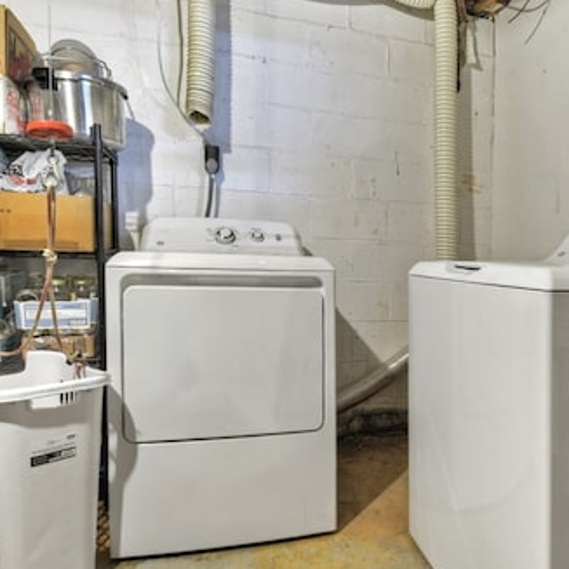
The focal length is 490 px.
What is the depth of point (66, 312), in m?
1.657
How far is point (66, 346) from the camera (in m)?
1.652
